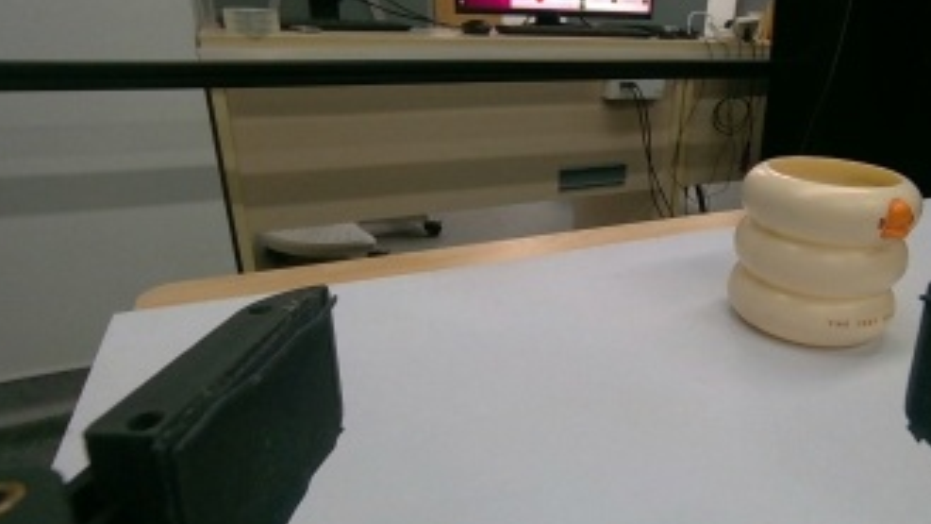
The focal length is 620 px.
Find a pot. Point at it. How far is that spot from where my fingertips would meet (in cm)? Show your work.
Where the fingertips would meet: pixel (608, 312), depth ≈ 11.4 cm
Pot: pixel (822, 253), depth ≈ 34.8 cm
Ahead = object depth - fingertip depth = 34.8 - 11.4 = 23.4 cm
Right of the fingertips ≈ 14.2 cm
Down from the fingertips ≈ -1.8 cm
Distance = √(ahead² + right² + down²) = √(23.4² + 14.2² + (-1.8)²) = 27.4 cm
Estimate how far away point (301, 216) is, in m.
1.432
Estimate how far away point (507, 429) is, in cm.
29.2
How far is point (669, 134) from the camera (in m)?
1.746
